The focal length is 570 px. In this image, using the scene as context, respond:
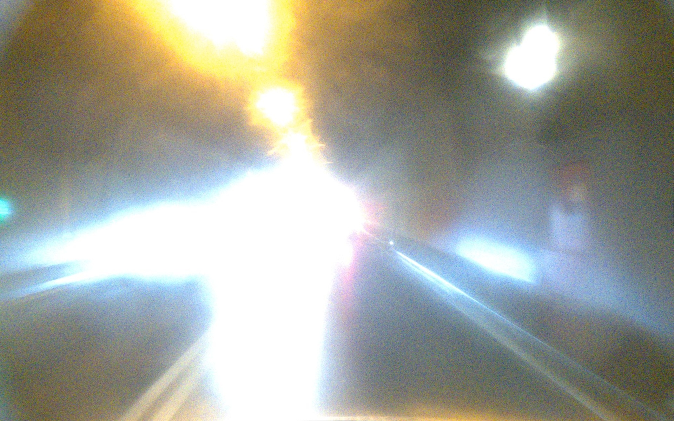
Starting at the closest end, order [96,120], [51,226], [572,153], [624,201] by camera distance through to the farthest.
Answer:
[624,201]
[572,153]
[51,226]
[96,120]

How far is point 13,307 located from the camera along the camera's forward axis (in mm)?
8657

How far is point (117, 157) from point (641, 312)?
14.9 metres

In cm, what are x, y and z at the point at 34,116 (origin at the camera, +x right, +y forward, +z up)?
(-664, 1222, 186)

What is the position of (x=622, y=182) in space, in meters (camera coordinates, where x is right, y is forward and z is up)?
(3.78, 7.66, 0.31)

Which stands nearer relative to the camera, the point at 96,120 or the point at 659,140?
the point at 659,140

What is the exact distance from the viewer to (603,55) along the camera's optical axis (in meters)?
7.83

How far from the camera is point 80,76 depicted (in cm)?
1363

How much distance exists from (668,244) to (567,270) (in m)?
2.54

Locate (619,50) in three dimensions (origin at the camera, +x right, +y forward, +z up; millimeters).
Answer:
(3571, 7315, 1924)

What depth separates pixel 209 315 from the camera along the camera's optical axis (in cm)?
679

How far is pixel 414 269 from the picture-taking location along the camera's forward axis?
564 inches

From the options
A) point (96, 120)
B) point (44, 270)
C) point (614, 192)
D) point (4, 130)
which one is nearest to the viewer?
point (614, 192)

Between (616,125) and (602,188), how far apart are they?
3.00 feet

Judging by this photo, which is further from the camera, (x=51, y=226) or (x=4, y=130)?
(x=51, y=226)

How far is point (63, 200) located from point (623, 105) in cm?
1242

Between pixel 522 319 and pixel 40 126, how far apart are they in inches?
426

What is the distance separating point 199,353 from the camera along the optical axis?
19.6ft

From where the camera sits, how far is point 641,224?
697 cm

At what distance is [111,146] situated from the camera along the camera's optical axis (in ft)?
55.3

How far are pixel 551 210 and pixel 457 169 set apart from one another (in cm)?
745

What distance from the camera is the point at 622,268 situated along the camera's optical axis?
7.30m

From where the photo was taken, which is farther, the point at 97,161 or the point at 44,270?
the point at 97,161
